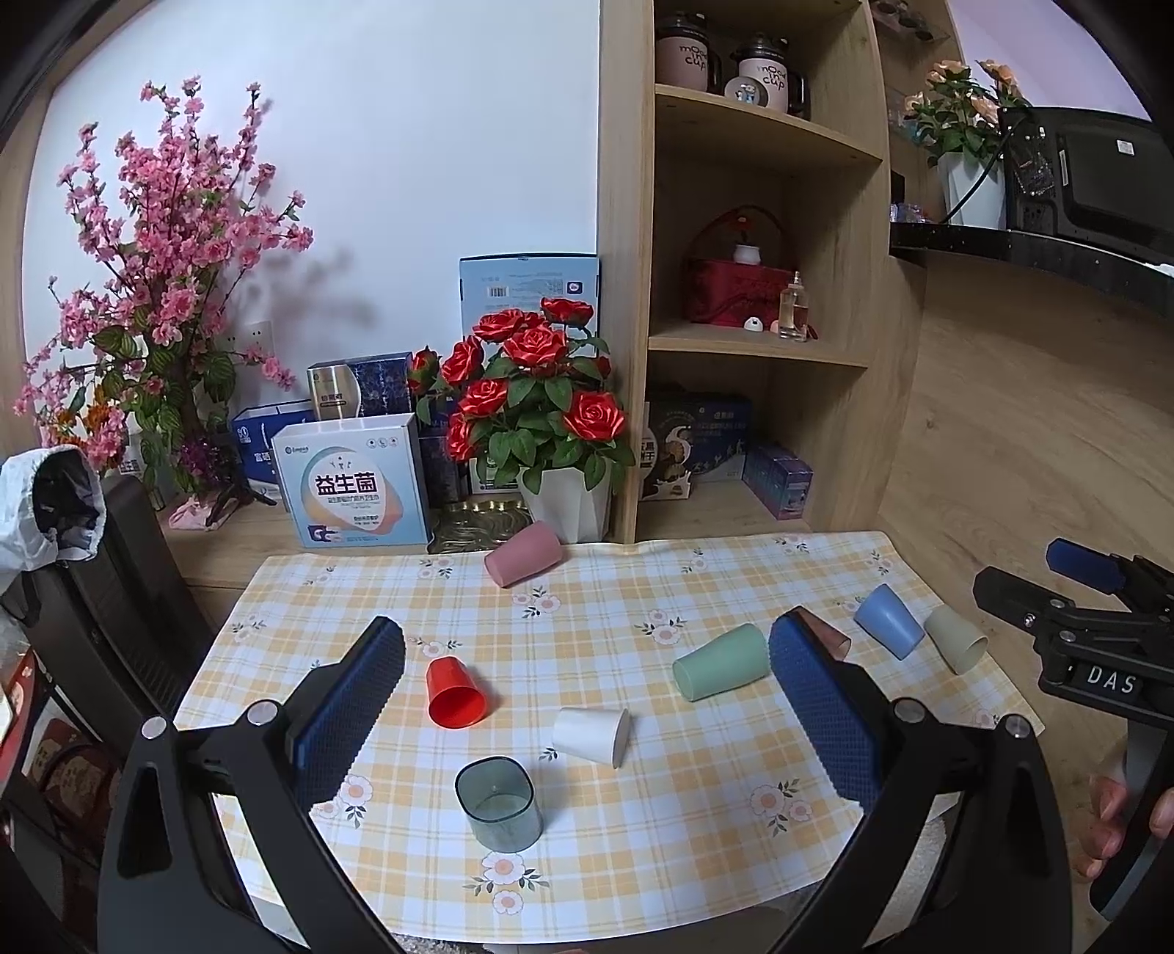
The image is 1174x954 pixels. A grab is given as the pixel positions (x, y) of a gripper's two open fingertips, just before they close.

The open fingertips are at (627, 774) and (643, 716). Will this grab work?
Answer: No

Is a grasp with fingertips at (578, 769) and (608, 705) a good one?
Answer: Yes

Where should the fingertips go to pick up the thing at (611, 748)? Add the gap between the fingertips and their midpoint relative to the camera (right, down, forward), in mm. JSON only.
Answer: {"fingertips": [[577, 765], [605, 707]], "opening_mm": 79, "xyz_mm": [8, 250, 406]}

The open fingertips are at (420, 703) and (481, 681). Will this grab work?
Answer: Yes

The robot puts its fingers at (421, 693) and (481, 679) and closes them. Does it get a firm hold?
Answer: Yes

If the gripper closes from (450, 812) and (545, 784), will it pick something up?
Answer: Yes

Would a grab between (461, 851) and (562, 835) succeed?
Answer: No

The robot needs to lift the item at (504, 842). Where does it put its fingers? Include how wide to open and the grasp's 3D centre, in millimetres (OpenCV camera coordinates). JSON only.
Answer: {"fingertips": [[452, 812], [544, 787]], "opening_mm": 84, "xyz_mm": [-72, 267, 313]}

